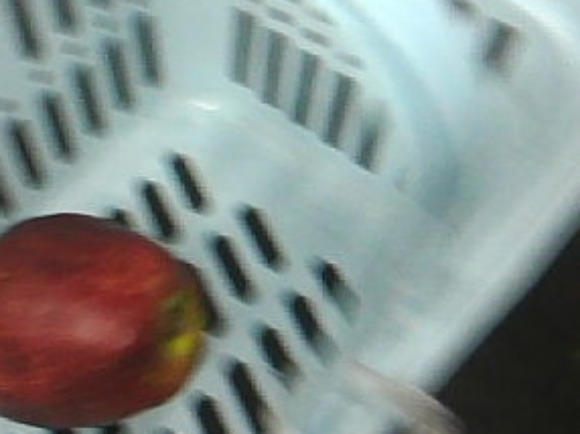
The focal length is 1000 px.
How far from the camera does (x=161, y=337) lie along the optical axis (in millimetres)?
305

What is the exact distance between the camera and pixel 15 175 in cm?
35.6

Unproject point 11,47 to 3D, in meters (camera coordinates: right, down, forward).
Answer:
(-0.087, -0.053, 0.311)

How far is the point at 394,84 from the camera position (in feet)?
0.607

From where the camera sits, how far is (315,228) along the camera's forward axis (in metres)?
0.394

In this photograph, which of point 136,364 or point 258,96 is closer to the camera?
point 136,364

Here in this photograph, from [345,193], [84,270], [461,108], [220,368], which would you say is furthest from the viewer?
[345,193]

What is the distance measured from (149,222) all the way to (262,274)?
5.0 cm

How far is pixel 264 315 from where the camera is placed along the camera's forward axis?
375 mm

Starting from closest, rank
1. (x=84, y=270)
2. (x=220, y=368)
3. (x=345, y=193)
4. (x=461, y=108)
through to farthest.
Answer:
(x=461, y=108) < (x=84, y=270) < (x=220, y=368) < (x=345, y=193)

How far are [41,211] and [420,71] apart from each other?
0.747 ft

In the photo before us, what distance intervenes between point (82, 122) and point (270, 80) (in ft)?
0.266

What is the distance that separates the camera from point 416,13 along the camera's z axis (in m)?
0.182

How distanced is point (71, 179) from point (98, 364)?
0.356 feet

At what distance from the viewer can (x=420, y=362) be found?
214mm

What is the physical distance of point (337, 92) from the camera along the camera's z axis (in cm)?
38.1

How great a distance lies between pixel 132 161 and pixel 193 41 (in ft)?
0.181

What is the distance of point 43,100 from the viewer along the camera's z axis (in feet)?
1.119

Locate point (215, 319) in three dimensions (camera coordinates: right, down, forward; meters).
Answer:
(-0.027, 0.038, 0.373)

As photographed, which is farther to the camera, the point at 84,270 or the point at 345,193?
the point at 345,193

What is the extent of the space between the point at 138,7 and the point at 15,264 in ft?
0.343

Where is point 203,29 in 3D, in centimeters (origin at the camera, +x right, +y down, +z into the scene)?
(-3.2, -7.2, 38.0)

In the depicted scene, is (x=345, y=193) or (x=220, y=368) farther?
(x=345, y=193)
